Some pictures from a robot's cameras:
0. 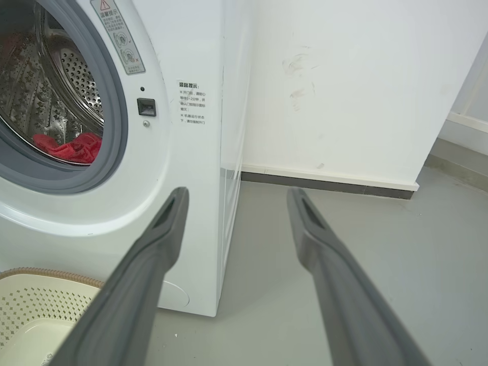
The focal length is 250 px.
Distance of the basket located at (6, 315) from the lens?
Close to 18.5in.
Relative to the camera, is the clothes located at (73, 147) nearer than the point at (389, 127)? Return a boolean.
True
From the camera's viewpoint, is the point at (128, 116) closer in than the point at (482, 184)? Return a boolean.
True
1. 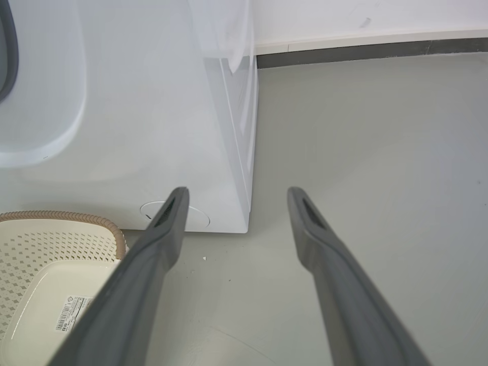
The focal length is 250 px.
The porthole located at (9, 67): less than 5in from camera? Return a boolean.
False
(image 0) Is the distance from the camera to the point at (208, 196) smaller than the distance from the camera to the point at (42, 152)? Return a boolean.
True
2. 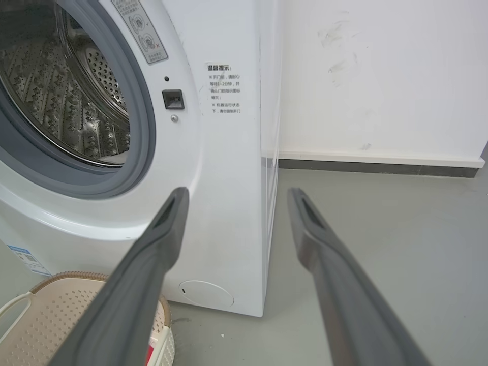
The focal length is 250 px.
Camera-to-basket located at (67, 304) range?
About 20.0in.
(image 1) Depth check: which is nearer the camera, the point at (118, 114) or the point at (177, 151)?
Looks like the point at (118, 114).
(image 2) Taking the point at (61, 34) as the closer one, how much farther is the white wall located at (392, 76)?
I'd say 6.0in.
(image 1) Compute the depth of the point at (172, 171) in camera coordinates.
That's 12.1in.
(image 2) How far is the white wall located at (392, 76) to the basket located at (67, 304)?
Close to 40.5in.
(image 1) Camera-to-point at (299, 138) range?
Its depth is about 24.0in.
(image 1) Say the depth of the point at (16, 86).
About 9.4in from the camera.
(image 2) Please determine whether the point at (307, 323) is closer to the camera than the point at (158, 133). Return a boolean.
False
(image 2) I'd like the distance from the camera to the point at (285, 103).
33.7in from the camera.
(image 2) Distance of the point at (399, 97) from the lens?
Somewhere near 30.5in.
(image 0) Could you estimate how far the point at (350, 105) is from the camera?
Around 33.6in.
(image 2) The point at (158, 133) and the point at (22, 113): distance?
Roughly 13.4in.
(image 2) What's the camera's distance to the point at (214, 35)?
Roughly 8.4in from the viewpoint.
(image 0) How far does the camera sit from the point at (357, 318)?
I'd say 2.4in.
